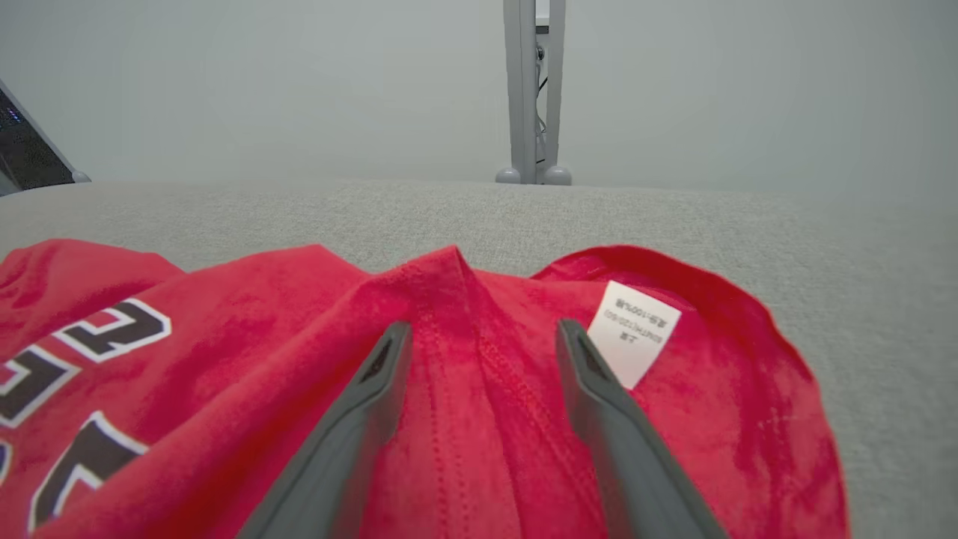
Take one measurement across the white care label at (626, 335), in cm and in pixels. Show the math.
Real size ~ 2.5 cm
Endpoints: (593, 319), (660, 352)
Apparent size = sqrt((660 - 593)**2 + (352 - 319)**2) = 75 px
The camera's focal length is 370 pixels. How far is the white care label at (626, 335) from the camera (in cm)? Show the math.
Distance from the camera = focal length * real size / apparent size = 370 * 2.5 / 75 = 12.3 cm
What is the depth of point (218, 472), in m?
0.086
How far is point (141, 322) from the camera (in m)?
0.122
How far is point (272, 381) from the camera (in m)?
0.094
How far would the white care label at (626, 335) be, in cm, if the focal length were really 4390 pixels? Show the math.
Distance from the camera = focal length * real size / apparent size = 4390 * 2.5 / 75 = 146.3 cm
